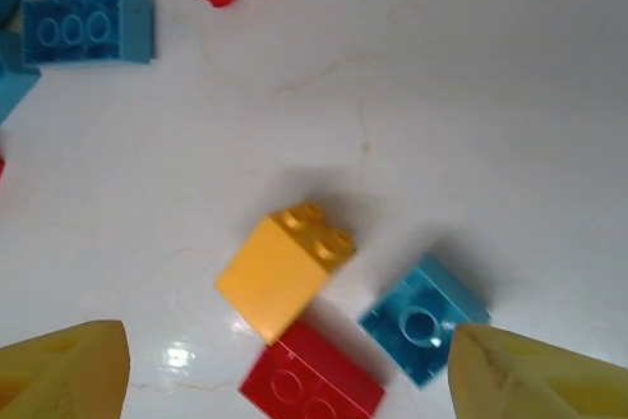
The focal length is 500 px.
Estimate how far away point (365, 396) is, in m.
0.187
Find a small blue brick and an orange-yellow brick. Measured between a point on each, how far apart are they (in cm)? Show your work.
Small blue brick: at (424, 318), depth ≈ 17.3 cm
Orange-yellow brick: at (282, 270), depth ≈ 18.0 cm
Offset in the image plane ≈ 5.1 cm
Depth offset = 18.0 − 17.3 = 0.7 cm
Distance = √(offset in the image plane² + depth offset²) = √(5.1² + 0.7²) = 5.1 cm
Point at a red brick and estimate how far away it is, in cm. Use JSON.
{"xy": [310, 392], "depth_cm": 19.0}
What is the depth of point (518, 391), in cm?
6.8
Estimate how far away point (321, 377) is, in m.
0.186
